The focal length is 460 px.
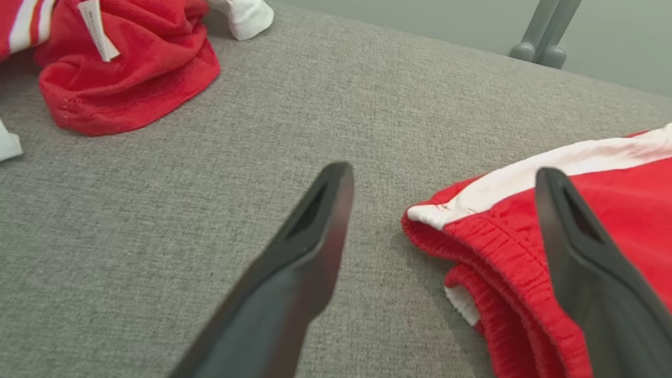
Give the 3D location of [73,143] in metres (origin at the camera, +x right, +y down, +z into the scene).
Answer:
(-0.113, -0.020, 0.224)

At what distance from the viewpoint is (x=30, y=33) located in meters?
0.230

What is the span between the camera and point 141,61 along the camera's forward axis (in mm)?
234

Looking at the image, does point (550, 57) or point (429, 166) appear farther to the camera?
point (550, 57)

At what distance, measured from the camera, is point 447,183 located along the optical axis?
0.788 feet

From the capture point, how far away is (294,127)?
253 mm

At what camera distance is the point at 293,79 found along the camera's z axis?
28.7cm

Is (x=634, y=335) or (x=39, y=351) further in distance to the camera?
(x=39, y=351)

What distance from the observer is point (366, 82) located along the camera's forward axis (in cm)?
30.0

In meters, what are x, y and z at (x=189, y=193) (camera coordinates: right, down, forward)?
(-0.061, 0.002, 0.211)

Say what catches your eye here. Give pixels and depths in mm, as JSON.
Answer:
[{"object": "waistband", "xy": [505, 322], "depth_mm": 165}]

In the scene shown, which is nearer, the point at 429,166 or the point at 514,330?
the point at 514,330

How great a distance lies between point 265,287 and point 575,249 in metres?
0.057

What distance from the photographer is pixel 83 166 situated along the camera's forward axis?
214 mm

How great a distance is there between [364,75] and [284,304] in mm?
248

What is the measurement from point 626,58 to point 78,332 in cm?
89.6

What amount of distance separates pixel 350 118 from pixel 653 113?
278 millimetres

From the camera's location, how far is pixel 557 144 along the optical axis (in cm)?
28.4
